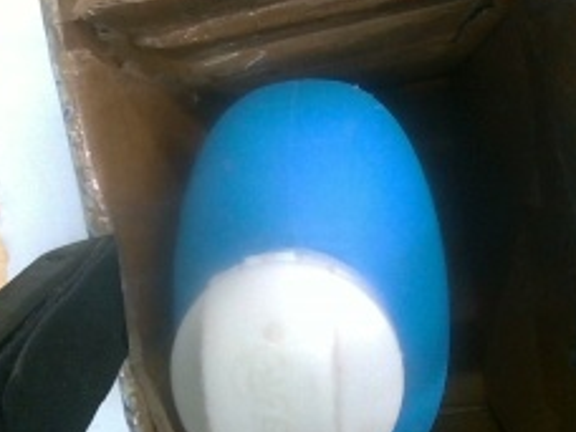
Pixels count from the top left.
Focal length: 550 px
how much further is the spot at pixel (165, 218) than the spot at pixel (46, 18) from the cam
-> 28 mm
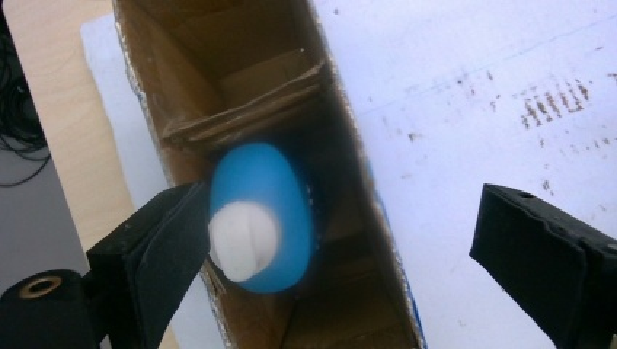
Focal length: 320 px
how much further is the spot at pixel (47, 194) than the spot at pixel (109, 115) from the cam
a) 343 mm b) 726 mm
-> b
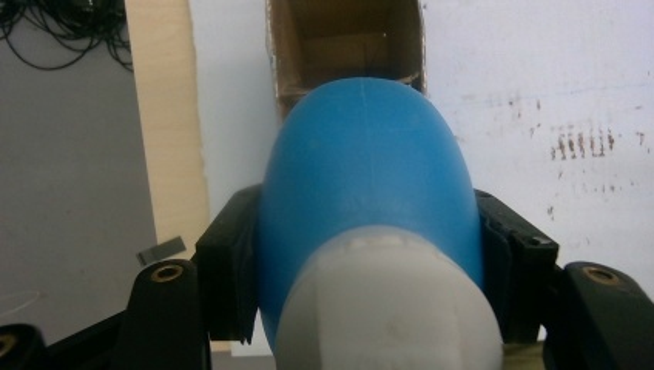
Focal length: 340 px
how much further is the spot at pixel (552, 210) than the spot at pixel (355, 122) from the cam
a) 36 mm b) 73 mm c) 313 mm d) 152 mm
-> c
